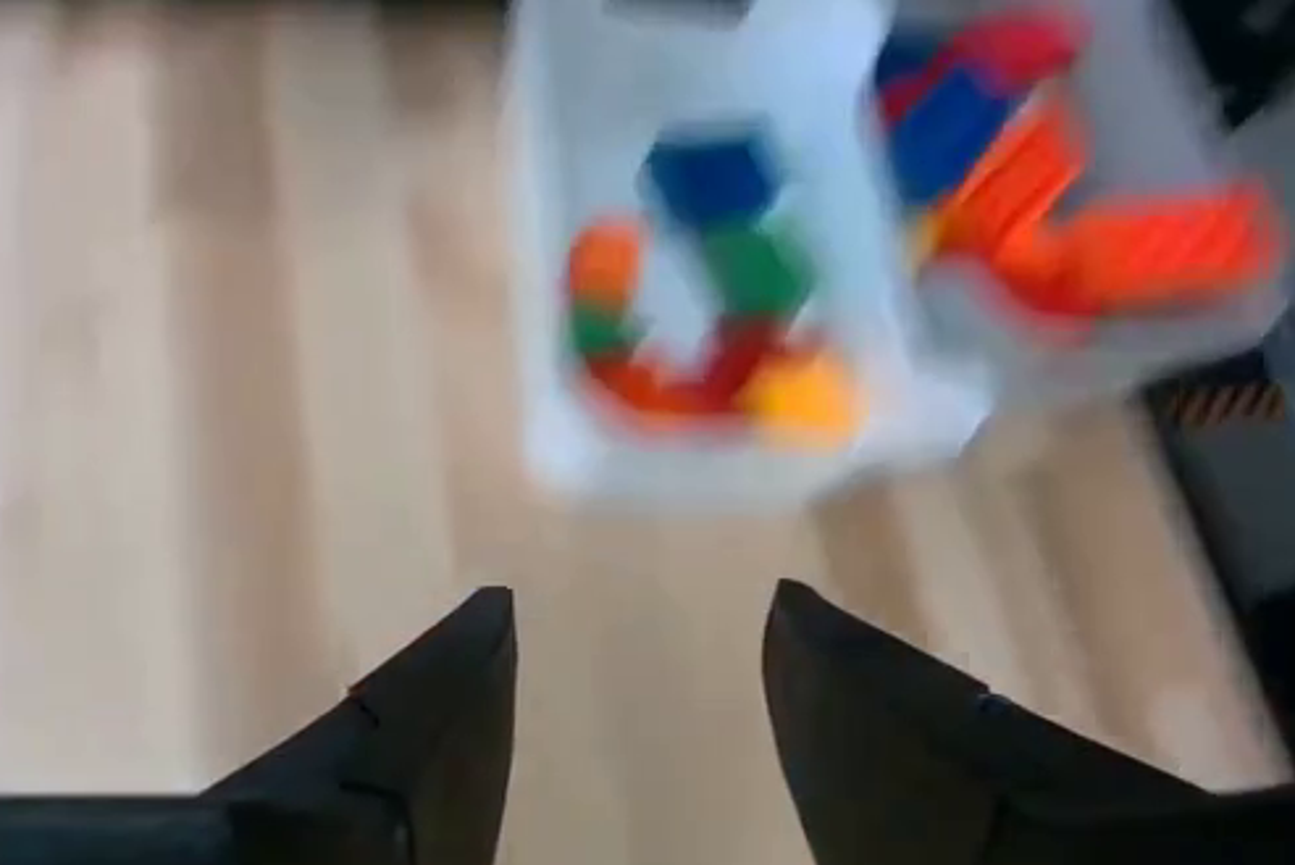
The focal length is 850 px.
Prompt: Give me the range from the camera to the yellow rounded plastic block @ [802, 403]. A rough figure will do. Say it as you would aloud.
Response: thirty-two centimetres

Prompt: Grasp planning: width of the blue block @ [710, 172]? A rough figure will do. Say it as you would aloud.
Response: five centimetres

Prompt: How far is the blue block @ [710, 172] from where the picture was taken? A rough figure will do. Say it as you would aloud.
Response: thirty-four centimetres

